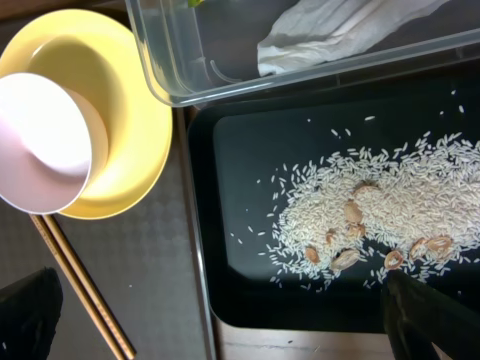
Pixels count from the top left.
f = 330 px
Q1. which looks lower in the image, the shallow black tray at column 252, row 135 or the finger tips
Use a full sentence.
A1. In the image, the finger tips appear lower than the shallow black tray at column 252, row 135.

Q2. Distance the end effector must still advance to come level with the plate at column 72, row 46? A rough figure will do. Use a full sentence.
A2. For the fingertips to be even with the plate, the arm must advance 25 centimeters.

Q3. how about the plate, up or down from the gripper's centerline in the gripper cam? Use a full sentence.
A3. In my own camera frame, to point at the plate I have to go up.

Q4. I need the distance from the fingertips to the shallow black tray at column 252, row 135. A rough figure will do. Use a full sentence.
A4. The shallow black tray at column 252, row 135 lies roughly 20 centimeters from the fingertips.

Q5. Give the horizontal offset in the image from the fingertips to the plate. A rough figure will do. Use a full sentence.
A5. Taken left-right from the claw, the plate is located 14 centimeters to the left.

